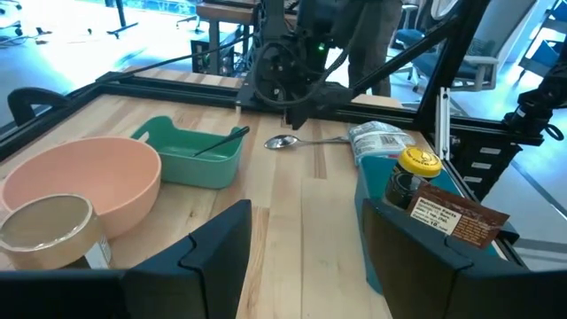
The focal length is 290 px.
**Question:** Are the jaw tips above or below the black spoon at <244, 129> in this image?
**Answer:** Below.

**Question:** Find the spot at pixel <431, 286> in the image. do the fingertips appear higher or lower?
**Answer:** Higher.

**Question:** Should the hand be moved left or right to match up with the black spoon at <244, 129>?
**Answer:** Left.

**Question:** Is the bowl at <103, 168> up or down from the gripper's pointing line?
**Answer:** Down.

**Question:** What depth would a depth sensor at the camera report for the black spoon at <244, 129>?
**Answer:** 44.4 centimetres.

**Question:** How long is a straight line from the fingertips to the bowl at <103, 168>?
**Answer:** 36.5 centimetres.

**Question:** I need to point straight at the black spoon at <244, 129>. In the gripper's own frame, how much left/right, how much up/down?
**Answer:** Left 7.4 centimetres; down 4.9 centimetres.

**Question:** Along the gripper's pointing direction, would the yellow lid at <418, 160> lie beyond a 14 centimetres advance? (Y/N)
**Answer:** Y.

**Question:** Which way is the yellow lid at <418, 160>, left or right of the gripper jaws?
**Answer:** Right.

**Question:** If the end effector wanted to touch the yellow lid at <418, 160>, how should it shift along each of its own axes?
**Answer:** Right 14.7 centimetres; down 5.8 centimetres; forward 22.3 centimetres.

